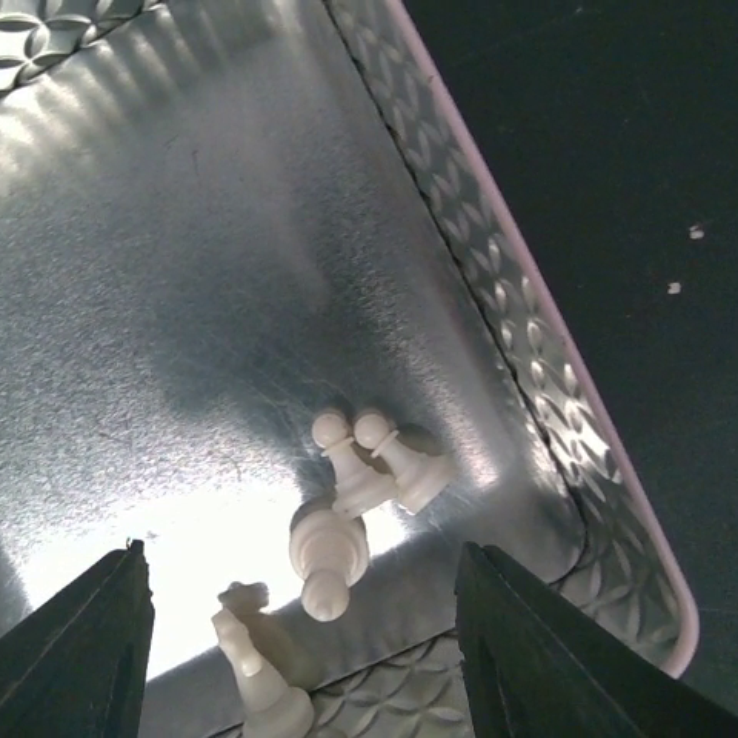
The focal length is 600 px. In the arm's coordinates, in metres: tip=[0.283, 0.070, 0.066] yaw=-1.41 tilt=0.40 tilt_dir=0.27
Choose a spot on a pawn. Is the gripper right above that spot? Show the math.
Pawn: at (423, 475)
Going straight down, the gripper lands at: (312, 493)
Error right in the image ≈ 0.025 m
Error up in the image ≈ 0.007 m
Image right, in the arm's axes = (cos(yaw), sin(yaw)) = (cos(-1.41), sin(-1.41)) = (0.160, -0.987)
Image up, in the arm's axes = (-sin(yaw), cos(yaw)) = (0.987, 0.160)
Move = error right × image right + error up × image up = 0.025 × (0.160, -0.987) + 0.007 × (0.987, 0.160) = (0.011, -0.024) m
Goal = tip + move = (0.283, 0.070) + (0.011, -0.024) = (0.294, 0.046) m
Length of the move = √(0.011² + (-0.024)²) = 0.026 m
Lined up (within 0.02 m)? 0.026 ≥ 0.02, so no
